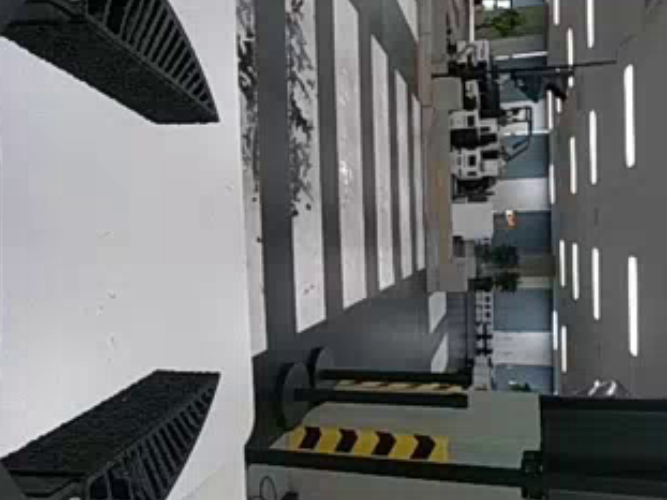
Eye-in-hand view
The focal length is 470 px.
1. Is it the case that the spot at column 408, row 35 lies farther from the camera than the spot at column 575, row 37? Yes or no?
no
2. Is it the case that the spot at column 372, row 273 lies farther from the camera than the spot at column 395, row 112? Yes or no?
no
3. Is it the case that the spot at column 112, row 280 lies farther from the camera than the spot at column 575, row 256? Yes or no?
no
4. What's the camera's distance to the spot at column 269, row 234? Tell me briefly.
About 2.25 m from the camera.
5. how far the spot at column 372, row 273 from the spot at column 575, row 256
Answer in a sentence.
They're about 7.54 m apart.
